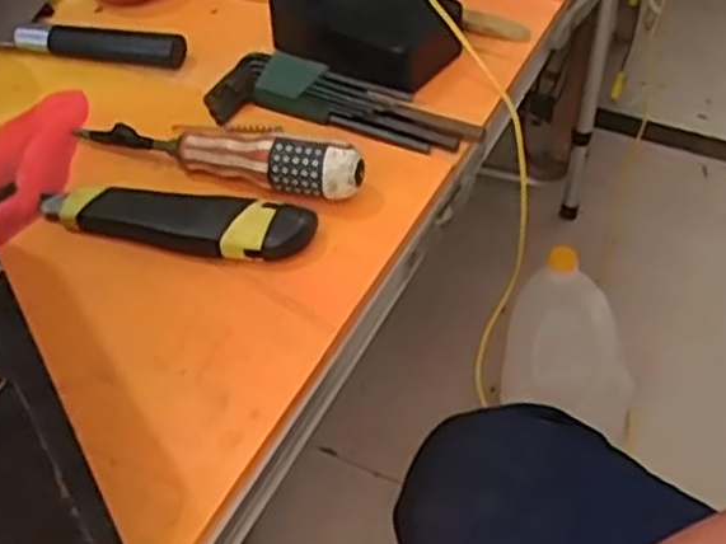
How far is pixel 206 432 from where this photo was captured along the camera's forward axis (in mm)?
412

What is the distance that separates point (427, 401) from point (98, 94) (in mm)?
586

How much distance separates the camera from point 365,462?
1.00 m

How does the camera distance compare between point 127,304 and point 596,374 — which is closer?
point 127,304

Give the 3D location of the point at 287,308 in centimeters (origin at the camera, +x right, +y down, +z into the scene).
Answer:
(-3.9, 1.9, 45.9)

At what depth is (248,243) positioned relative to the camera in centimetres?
47.6

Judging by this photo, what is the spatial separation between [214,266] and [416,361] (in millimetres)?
633

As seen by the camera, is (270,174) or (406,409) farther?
(406,409)

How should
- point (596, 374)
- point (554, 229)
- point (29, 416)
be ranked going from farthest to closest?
point (554, 229) > point (596, 374) > point (29, 416)

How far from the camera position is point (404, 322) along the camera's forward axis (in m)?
1.11

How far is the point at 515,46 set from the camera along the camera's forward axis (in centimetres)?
62.8

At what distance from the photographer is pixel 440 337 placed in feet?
3.66

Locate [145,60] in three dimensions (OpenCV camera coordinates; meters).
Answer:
(-0.152, -0.148, 0.624)

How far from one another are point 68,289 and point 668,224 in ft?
3.27

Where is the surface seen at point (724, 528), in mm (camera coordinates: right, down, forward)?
(131, 93, 315)

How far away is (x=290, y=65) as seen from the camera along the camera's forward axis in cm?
59.1

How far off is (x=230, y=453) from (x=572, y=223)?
95.6cm

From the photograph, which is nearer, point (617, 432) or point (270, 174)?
point (270, 174)

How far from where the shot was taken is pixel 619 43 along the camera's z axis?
165.6cm

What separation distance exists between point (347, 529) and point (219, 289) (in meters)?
0.55

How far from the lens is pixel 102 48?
2.054 feet

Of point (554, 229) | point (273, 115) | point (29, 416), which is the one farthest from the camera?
point (554, 229)

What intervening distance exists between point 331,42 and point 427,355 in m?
0.58
